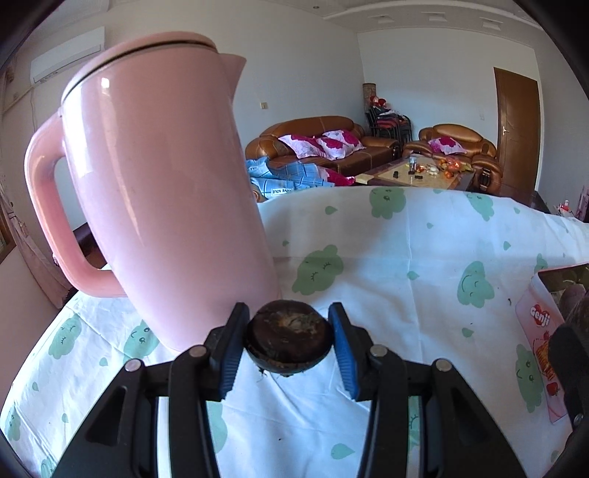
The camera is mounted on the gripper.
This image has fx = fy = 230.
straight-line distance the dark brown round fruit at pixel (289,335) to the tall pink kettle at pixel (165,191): 9.6 centimeters
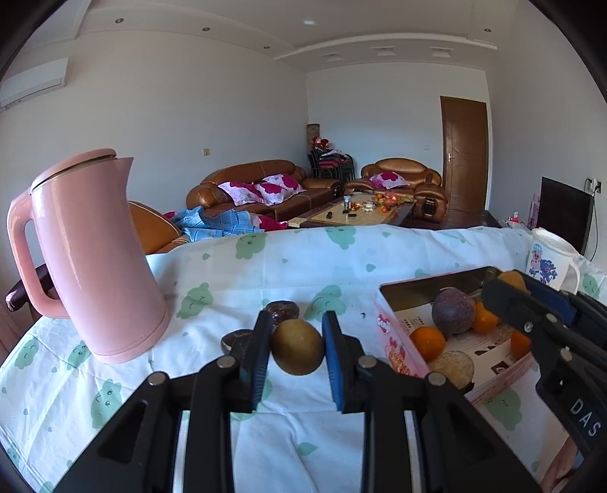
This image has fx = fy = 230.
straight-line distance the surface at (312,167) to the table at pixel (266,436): 431.8 centimeters
